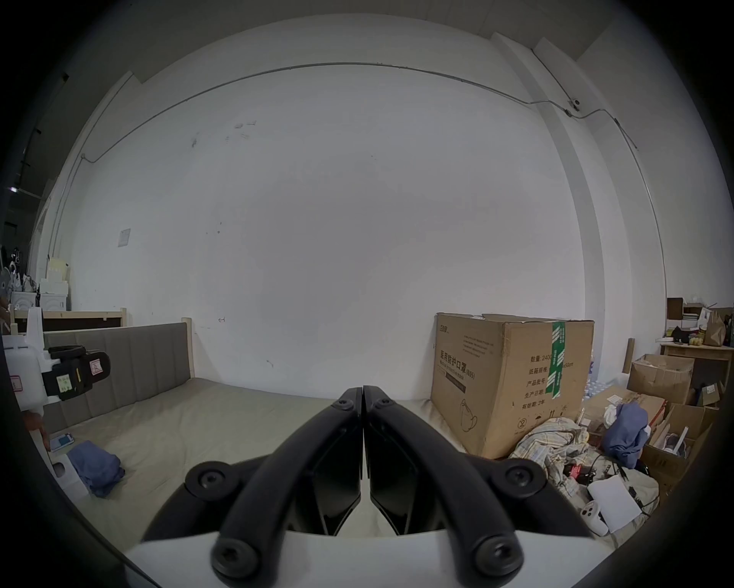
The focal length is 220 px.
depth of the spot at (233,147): 1.17 m.
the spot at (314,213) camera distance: 1.17 m.
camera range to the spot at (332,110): 1.20 m.
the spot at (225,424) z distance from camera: 0.67 m.
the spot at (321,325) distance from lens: 1.14 m.
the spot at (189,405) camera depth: 0.72 m.
